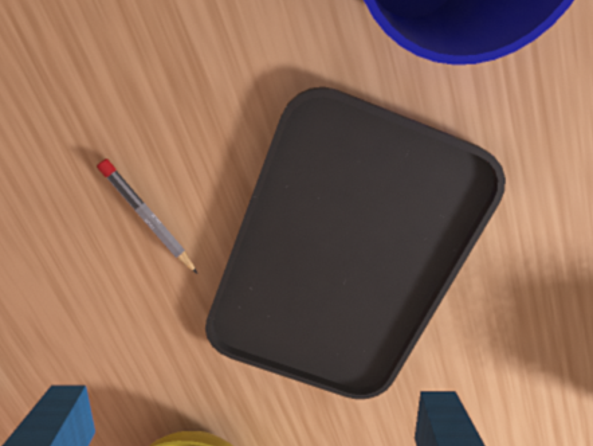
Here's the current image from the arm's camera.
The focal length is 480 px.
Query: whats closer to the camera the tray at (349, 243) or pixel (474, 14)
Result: pixel (474, 14)
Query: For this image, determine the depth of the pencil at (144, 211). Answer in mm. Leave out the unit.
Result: 296
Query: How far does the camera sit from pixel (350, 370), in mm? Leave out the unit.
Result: 343
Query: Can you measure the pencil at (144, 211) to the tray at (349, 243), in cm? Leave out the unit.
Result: 12.9
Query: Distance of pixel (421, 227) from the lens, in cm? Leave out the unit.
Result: 29.8
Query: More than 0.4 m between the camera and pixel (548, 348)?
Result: No
